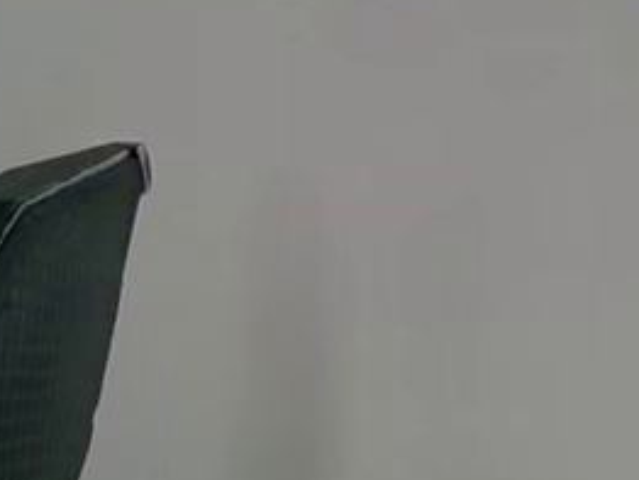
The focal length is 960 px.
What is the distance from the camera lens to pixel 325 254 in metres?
0.226

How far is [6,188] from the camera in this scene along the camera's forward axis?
0.081 meters

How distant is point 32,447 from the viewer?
0.254 feet

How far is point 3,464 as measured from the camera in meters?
0.073

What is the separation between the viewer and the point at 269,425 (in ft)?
0.618

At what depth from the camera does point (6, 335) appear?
7.2 cm

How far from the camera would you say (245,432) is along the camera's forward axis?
18.6 centimetres

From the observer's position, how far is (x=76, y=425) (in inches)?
3.40
